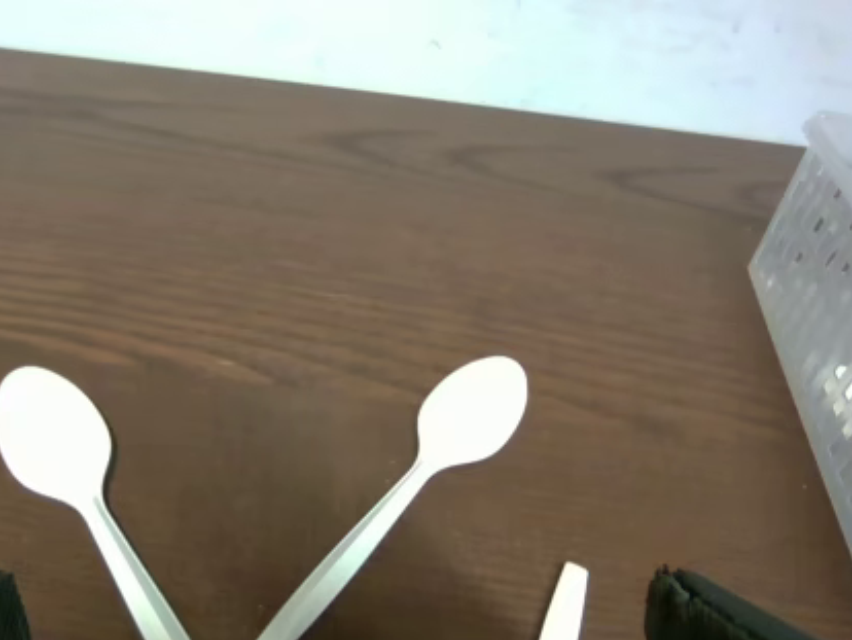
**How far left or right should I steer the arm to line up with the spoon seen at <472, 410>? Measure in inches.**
Probably 2.4 inches to the right.

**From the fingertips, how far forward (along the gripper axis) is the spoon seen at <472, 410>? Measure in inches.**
Something like 6.8 inches.

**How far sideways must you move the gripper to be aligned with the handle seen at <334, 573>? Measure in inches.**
Should be 0.1 inches to the right.

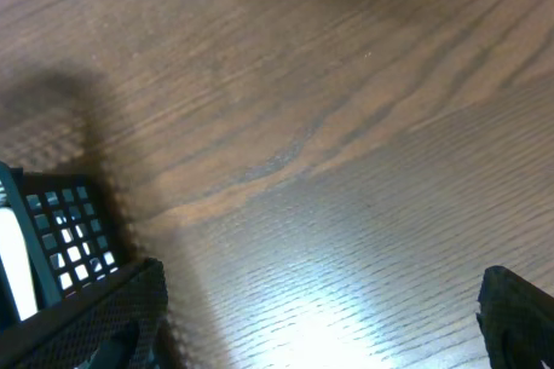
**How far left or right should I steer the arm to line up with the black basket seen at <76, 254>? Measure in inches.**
Probably 6.0 inches to the left.

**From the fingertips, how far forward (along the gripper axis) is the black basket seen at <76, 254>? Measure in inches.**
Something like 4.7 inches.

